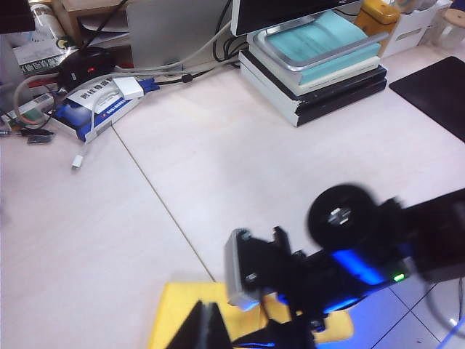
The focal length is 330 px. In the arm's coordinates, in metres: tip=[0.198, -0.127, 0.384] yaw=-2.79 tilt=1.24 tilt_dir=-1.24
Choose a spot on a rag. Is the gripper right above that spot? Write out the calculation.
Rag: pixel (174, 313)
Spot straight below the gripper: below the image
Error right in the image ~ -0.049 m
Error up in the image ~ 0.112 m
Image right, in the arm's axes = (cos(yaw), sin(yaw)) = (cos(-2.79), sin(-2.79)) = (-0.939, -0.344)
Image up, in the arm's axes = (-sin(yaw), cos(yaw)) = (0.344, -0.939)
Move = error right * image right + error up * image up = -0.049 * (-0.939, -0.344) + 0.112 * (0.344, -0.939) = (0.085, -0.088) m
Target = tip + move = (0.198, -0.127) + (0.085, -0.088) = (0.283, -0.215) m
Length of the move = sqrt(0.085**2 + (-0.088)**2) = 0.122 m
Lined up (within 0.02 m)? 0.122 >= 0.02, so no
